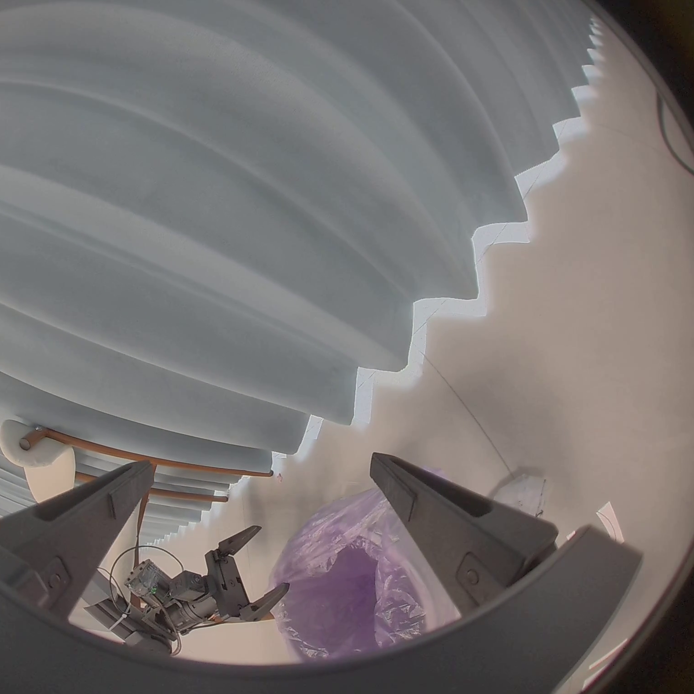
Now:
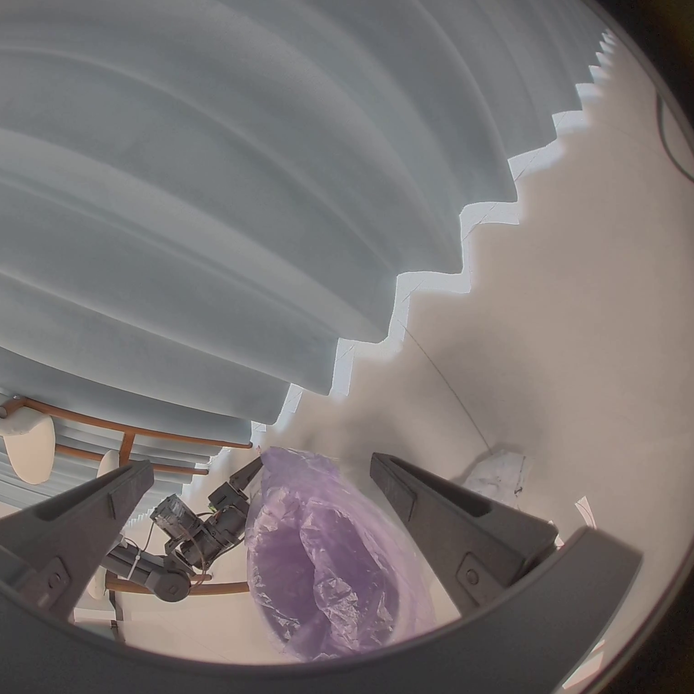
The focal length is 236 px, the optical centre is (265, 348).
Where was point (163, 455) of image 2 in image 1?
[184, 483]
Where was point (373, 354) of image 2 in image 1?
[393, 382]
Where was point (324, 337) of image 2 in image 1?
[343, 367]
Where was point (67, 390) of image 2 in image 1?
[88, 422]
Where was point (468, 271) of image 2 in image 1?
[484, 294]
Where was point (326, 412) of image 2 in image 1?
[347, 441]
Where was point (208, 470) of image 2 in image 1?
[227, 497]
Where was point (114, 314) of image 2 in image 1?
[138, 355]
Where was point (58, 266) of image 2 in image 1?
[81, 308]
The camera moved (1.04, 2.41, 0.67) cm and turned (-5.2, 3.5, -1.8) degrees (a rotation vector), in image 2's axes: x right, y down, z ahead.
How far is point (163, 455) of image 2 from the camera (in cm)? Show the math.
Match in image 1: (184, 483)
Lens distortion: too large to triangulate
Depth by eye ≈ 79.7 cm
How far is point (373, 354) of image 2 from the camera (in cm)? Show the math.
Match in image 1: (393, 382)
Lens distortion: too large to triangulate
Depth by eye ≈ 50.2 cm
